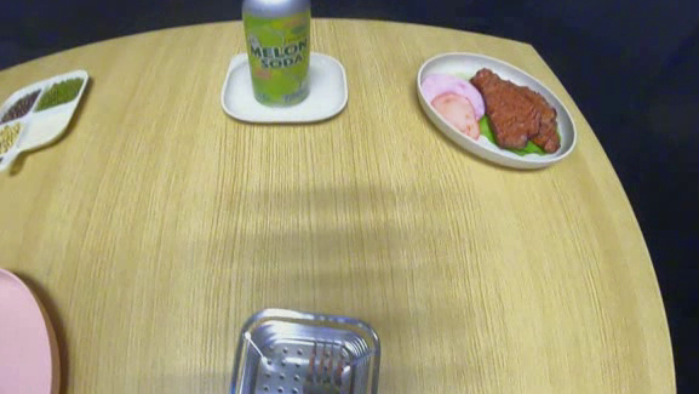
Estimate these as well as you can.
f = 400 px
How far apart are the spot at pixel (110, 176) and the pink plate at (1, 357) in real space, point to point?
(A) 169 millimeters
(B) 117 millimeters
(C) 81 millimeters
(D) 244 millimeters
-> D
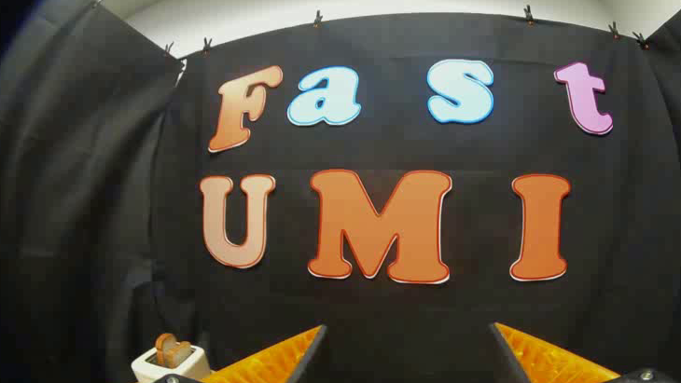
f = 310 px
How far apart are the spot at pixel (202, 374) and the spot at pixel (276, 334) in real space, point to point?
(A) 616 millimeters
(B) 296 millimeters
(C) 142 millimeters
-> B
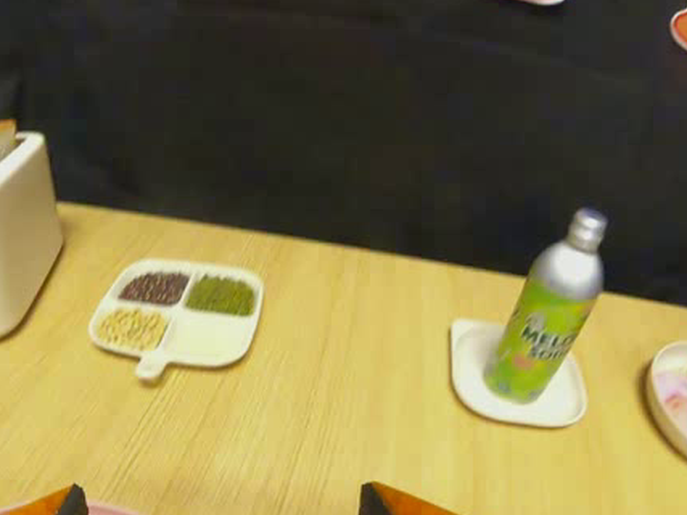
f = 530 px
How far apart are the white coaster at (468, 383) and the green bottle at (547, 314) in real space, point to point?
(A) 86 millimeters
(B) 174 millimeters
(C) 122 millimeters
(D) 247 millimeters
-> C
